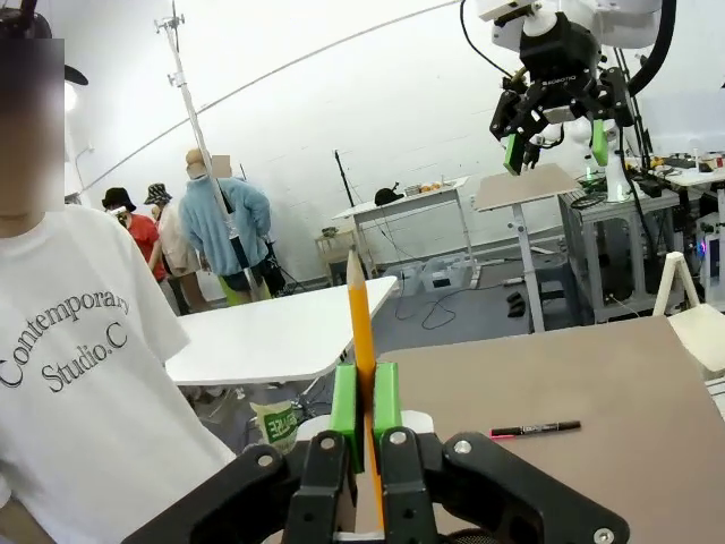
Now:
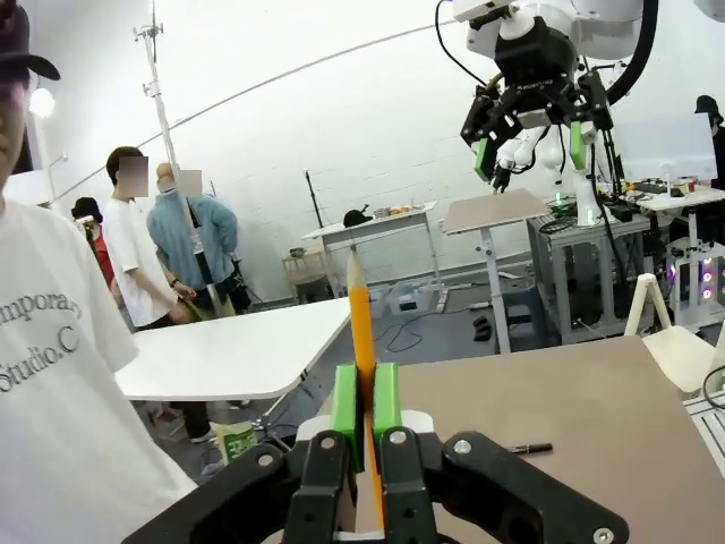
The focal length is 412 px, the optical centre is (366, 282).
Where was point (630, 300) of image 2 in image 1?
[660, 277]
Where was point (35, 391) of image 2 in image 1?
[86, 389]
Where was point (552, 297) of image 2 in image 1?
[584, 272]
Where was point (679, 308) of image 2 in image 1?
[709, 284]
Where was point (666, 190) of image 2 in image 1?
[695, 165]
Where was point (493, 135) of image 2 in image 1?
[520, 130]
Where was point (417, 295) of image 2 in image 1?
[450, 271]
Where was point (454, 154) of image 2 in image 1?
[483, 130]
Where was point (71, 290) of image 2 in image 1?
[118, 286]
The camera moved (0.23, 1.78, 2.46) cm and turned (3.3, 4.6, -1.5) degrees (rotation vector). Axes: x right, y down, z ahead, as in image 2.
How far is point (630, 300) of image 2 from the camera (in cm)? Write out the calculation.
Same point in image 1: (660, 277)
Lens distortion: too large to triangulate
Depth ≈ 210.7 cm
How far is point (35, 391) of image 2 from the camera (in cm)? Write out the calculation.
Same point in image 1: (86, 389)
Lens distortion: too large to triangulate
Depth ≈ 36.7 cm
